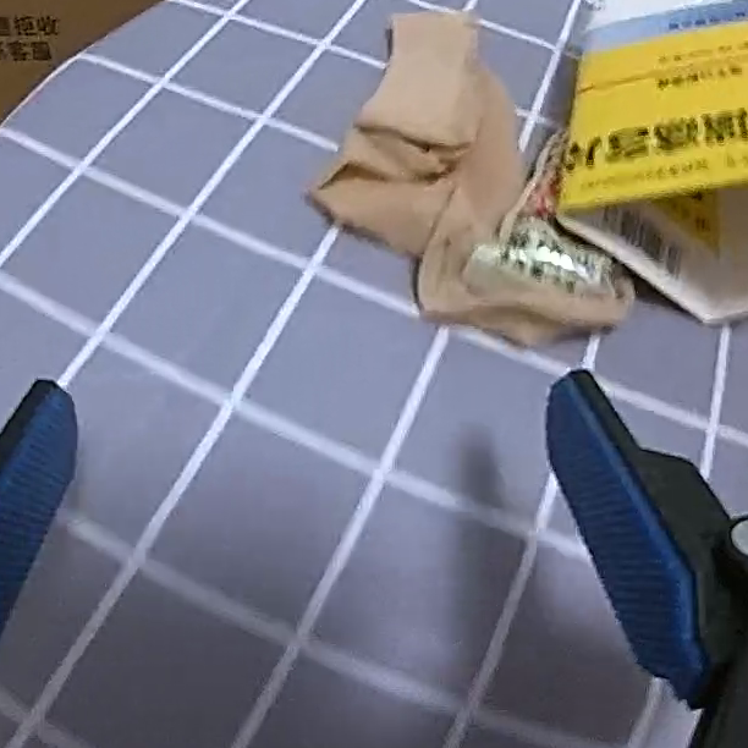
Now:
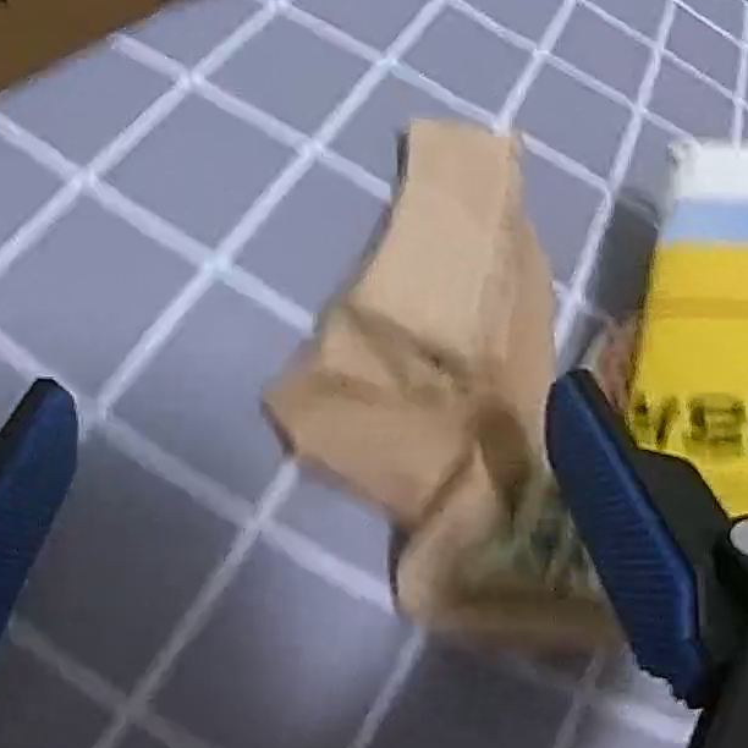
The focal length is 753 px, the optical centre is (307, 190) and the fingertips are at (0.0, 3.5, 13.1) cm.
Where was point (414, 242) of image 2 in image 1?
[404, 84]
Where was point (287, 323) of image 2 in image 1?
[319, 147]
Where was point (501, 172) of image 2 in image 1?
[463, 36]
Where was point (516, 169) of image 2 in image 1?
[474, 34]
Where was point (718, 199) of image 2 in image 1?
[622, 20]
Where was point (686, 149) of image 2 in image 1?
out of view
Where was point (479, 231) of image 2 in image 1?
[450, 71]
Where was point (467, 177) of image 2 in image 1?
[440, 42]
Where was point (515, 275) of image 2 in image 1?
[480, 96]
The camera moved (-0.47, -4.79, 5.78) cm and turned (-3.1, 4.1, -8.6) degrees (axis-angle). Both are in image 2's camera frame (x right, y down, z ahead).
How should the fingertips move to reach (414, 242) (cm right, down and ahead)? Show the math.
Match in image 1: (404, 84)
Lens distortion: small
With the camera's turn undone = (404, 84) rotated by (3.1, -4.1, 8.6) degrees = (368, 55)
Parallax in y = 55 - 242 = -187 px
Pixels from centre = 55 - 190 = -135 px
Depth = (focal length * move down - pixels from centre * move ahead) / parallax = (753 * (-4.79) - (-135) * 5.78) / (-187) = (-3606.87 - (-780.3)) / (-187) = -2826.57 / (-187) = 15.1 cm
Right of the camera = (x - centre x) * depth / focal length = (414 - 307) * 15.1 / 753 = 2.1 cm
Down from the camera = (y - centre y) * depth / focal length = (242 - 190) * 15.1 / 753 = 1.0 cm
Offset = (right, down, depth) - fingertips = (2.1, 1.0, 15.1) - (0.0, 3.5, 13.1) = (2.1, -2.5, 2.0) cm
Between the fingers? no
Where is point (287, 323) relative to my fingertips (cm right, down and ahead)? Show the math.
Match in image 1: (319, 147)
Lens distortion: small
With the camera's turn undone = (319, 147) rotated by (3.1, -4.1, 8.6) degrees = (275, 104)
Parallax in y = 104 - 323 = -219 px
Pixels from centre = 104 - 190 = -86 px
Depth = (focal length * move down - pixels from centre * move ahead) / parallax = (753 * (-4.79) - (-86) * 5.78) / (-219) = (-3606.87 - (-497.08)) / (-219) = -3109.79 / (-219) = 14.2 cm
Right of the camera = (x - centre x) * depth / focal length = (287 - 307) * 14.2 / 753 = -0.4 cm
Down from the camera = (y - centre y) * depth / focal length = (323 - 190) * 14.2 / 753 = 2.5 cm
Offset = (right, down, depth) - fingertips = (-0.4, 2.5, 14.2) - (0.0, 3.5, 13.1) = (-0.4, -1.0, 1.1) cm
Between the fingers? maybe
